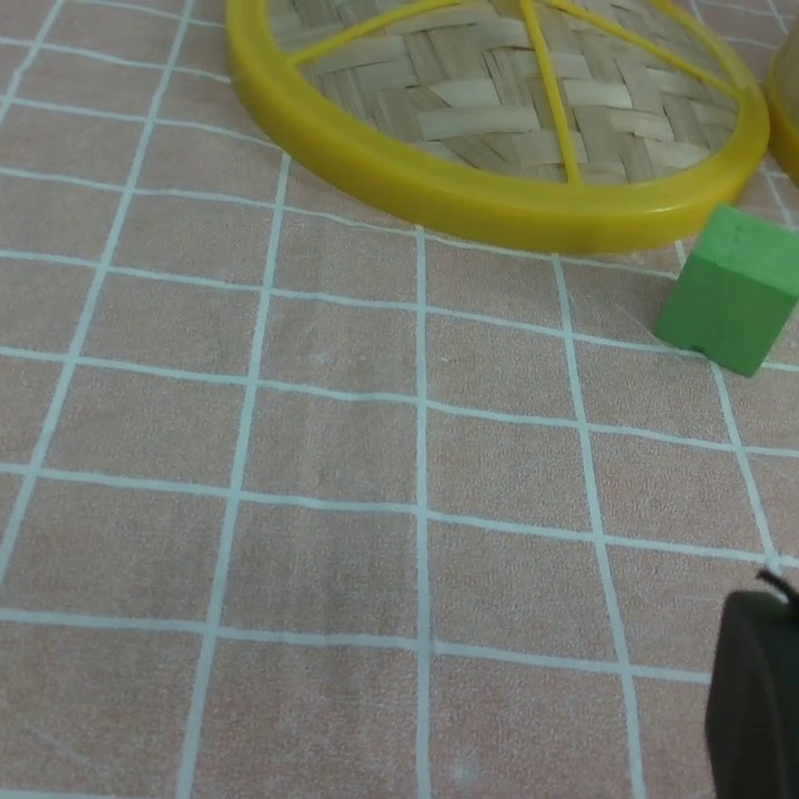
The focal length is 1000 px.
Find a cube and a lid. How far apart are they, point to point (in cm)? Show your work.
Cube: at (735, 292), depth ≈ 30.6 cm
Lid: at (502, 189), depth ≈ 34.0 cm
Difference across the image ≈ 7.8 cm
Depth difference = 34.0 - 30.6 = 3.4 cm
Total distance = sqrt(difference across the image^2 + depth difference^2) = sqrt(7.8^2 + 3.4^2) = 8.5 cm
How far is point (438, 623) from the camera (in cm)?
23.5
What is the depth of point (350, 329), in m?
0.300
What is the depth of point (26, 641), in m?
0.212
